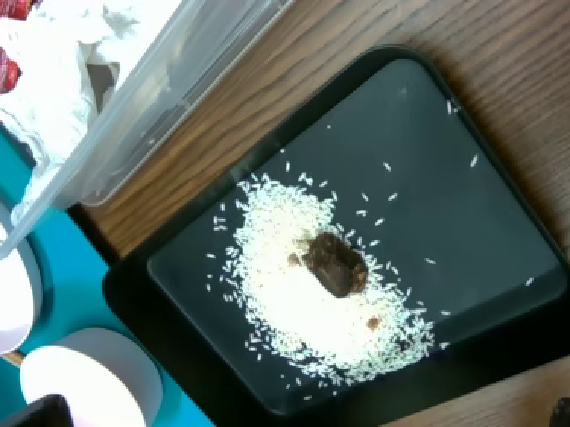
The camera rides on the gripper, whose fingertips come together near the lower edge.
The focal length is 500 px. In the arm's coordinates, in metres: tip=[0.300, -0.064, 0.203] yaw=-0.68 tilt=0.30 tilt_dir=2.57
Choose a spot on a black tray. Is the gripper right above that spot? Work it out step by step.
Black tray: pixel (380, 117)
Spot straight below the gripper: (419, 147)
Offset right in the picture ≈ -0.022 m
Offset up in the picture ≈ 0.014 m
Picture right, in the arm's axes = (cos(yaw), sin(yaw)) = (cos(-0.68), sin(-0.68)) = (0.778, -0.629)
Picture up, in the arm's axes = (-sin(yaw), cos(yaw)) = (0.629, 0.778)
Move = offset right · picture right + offset up · picture up = -0.022 · (0.778, -0.629) + 0.014 · (0.629, 0.778) = (-0.008, 0.025) m
Goal = tip + move = (0.300, -0.064) + (-0.008, 0.025) = (0.292, -0.039) m
Length of the move = √((-0.008)² + 0.025²) = 0.026 m
Lined up (within 0.02 m)? 0.026 ≥ 0.02, so no
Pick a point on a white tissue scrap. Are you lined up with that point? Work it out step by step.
White tissue scrap: pixel (145, 2)
Spot straight below the gripper: (419, 147)
Offset right in the picture ≈ -0.147 m
Offset up in the picture ≈ 0.072 m
Picture right, in the arm's axes = (cos(yaw), sin(yaw)) = (cos(-0.68), sin(-0.68)) = (0.778, -0.629)
Picture up, in the arm's axes = (-sin(yaw), cos(yaw)) = (0.629, 0.778)
Move = offset right · picture right + offset up · picture up = -0.147 · (0.778, -0.629) + 0.072 · (0.629, 0.778) = (-0.069, 0.148) m
Goal = tip + move = (0.300, -0.064) + (-0.069, 0.148) = (0.231, 0.084) m
Length of the move = √((-0.069)² + 0.148²) = 0.163 m
Lined up (within 0.02 m)? 0.163 ≥ 0.02, so no
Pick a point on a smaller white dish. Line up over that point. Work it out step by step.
Smaller white dish: pixel (93, 368)
Spot straight below the gripper: (419, 147)
Offset right in the picture ≈ -0.220 m
Offset up in the picture ≈ -0.177 m
Picture right, in the arm's axes = (cos(yaw), sin(yaw)) = (cos(-0.68), sin(-0.68)) = (0.778, -0.629)
Picture up, in the arm's axes = (-sin(yaw), cos(yaw)) = (0.629, 0.778)
Move = offset right · picture right + offset up · picture up = -0.220 · (0.778, -0.629) + (-0.177) · (0.629, 0.778) = (-0.282, 0.001) m
Goal = tip + move = (0.300, -0.064) + (-0.282, 0.001) = (0.018, -0.063) m
Length of the move = √((-0.282)² + 0.001²) = 0.282 m
Lined up before the move (within 0.02 m)? 0.282 ≥ 0.02, so no
